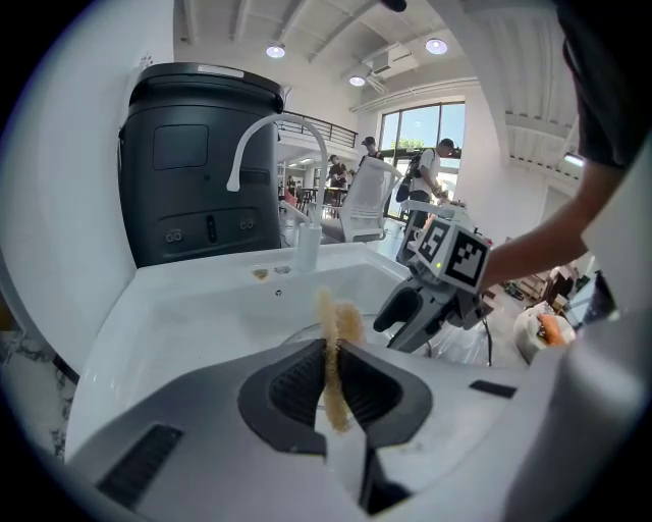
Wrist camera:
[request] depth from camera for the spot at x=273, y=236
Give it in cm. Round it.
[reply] I'd say 59 centimeters.
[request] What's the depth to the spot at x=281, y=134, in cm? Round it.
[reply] Maybe 438 centimeters.
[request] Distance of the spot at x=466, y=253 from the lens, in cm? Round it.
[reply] The camera is 13 centimeters from the spot at x=466, y=253.
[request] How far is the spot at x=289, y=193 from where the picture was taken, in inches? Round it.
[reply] The spot at x=289, y=193 sits about 206 inches away.
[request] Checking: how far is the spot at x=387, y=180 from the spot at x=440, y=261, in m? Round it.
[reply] Around 1.02 meters.
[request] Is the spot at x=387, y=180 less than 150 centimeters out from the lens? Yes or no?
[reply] yes
